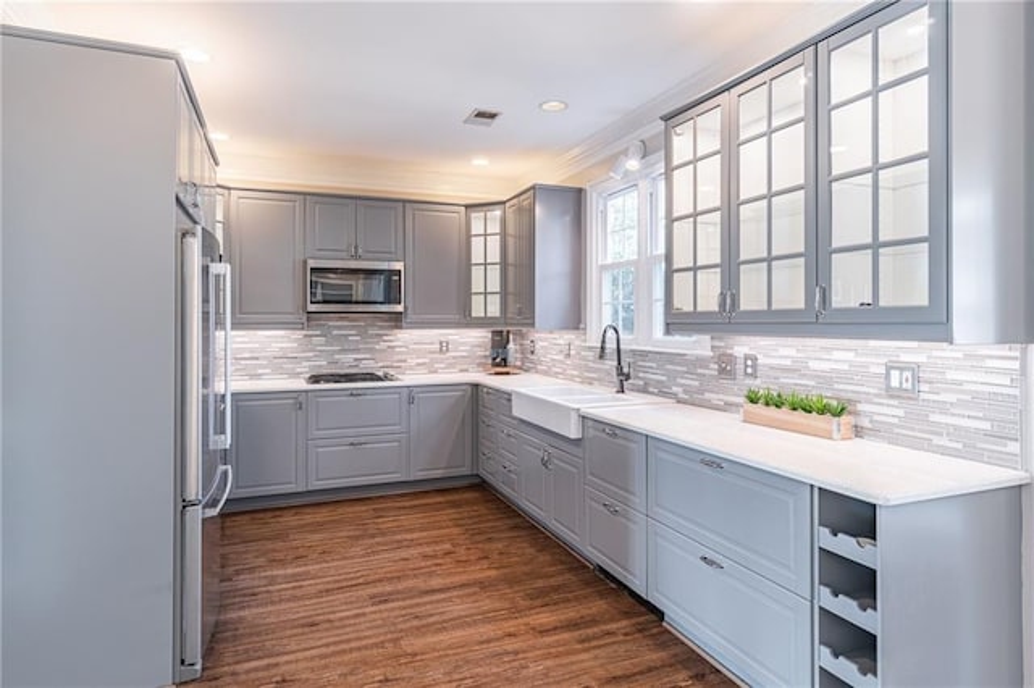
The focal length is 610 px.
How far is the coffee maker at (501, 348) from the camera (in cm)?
563.7
